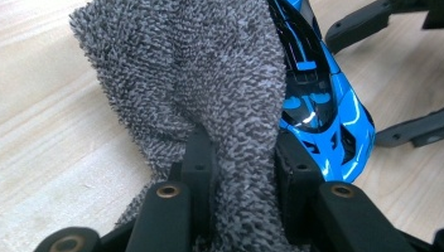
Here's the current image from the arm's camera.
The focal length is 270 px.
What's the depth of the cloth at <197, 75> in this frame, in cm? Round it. The cloth at <197, 75> sits about 10 centimetres away.
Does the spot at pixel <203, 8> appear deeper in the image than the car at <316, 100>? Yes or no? No
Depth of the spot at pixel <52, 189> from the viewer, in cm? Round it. Around 12 centimetres.
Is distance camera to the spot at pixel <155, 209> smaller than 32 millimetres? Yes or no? No
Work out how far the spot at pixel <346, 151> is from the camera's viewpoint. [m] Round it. Around 0.14 metres.
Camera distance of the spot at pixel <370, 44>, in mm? Roughly 216 millimetres from the viewpoint.
